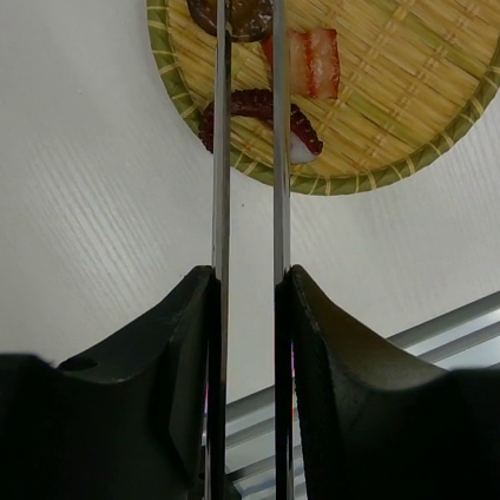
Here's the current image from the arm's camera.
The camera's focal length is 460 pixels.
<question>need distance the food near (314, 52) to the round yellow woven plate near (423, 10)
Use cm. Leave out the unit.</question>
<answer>6</answer>
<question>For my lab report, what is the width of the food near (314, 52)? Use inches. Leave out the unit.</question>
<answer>1</answer>
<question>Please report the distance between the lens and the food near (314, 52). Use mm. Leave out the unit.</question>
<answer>223</answer>
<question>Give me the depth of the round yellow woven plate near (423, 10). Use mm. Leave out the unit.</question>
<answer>224</answer>
